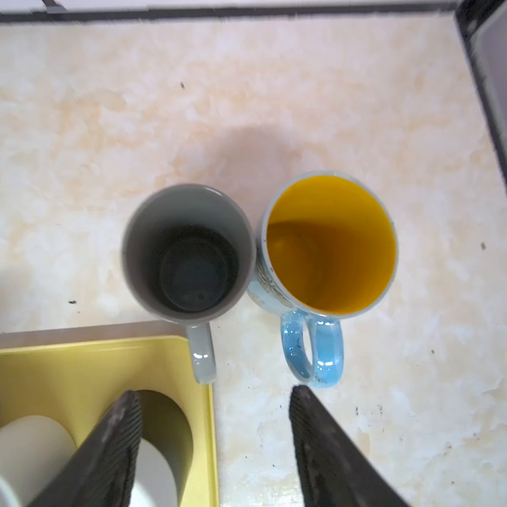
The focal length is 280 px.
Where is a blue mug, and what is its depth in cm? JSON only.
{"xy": [323, 277], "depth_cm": 26.7}
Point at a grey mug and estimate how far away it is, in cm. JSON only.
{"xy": [201, 275], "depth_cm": 27.6}
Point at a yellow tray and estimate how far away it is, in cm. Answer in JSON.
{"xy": [61, 374], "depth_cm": 25.3}
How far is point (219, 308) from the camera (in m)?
0.170
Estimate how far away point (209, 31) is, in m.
0.342
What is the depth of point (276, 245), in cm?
28.5
